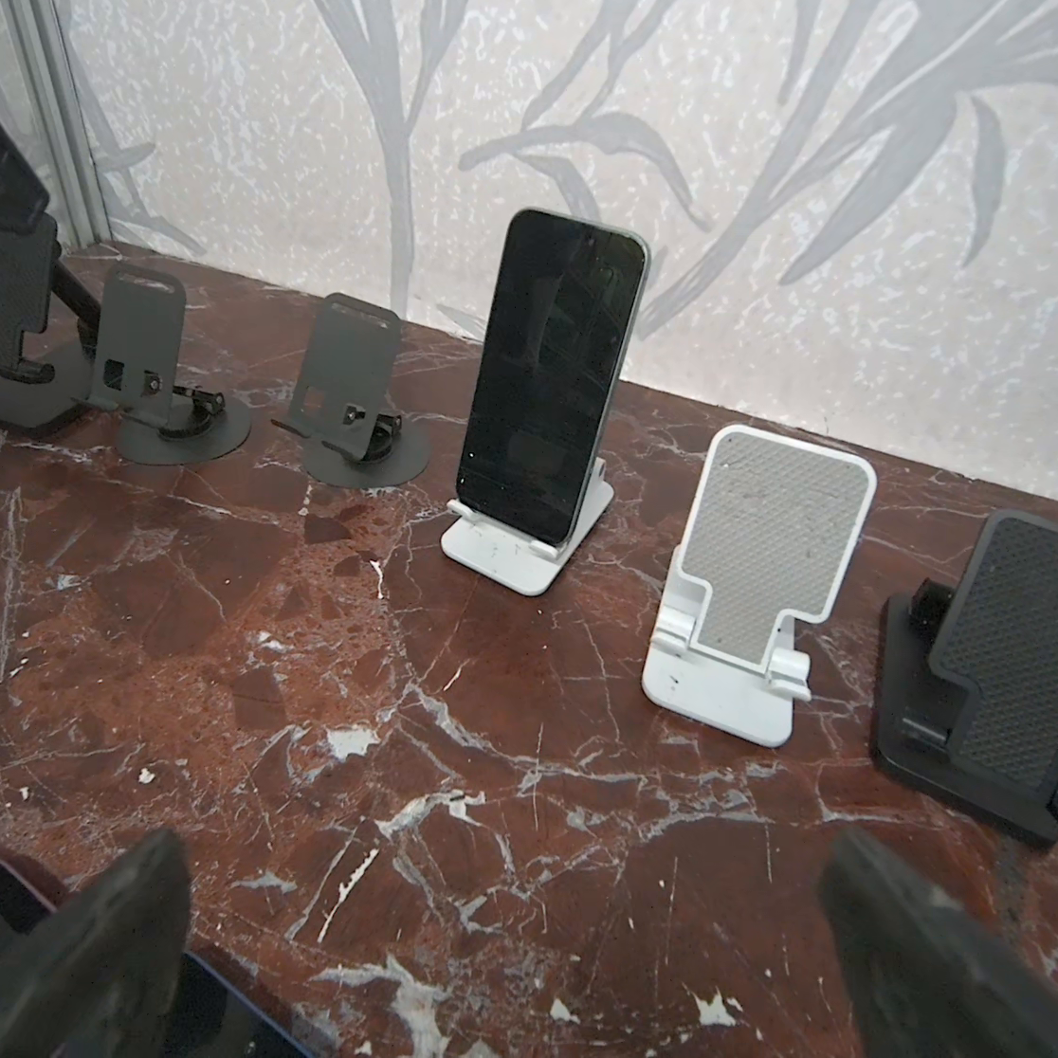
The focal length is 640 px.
Q: What is the longest dimension of the white phone stand located at (783, 499)?
A) 4.3cm
B) 2.6cm
C) 12.2cm
D) 7.3cm
A: C)
Q: What's the z-distance of the white phone stand located at (783, 499) from the camera?
A) 13.1cm
B) 27.0cm
A: B)
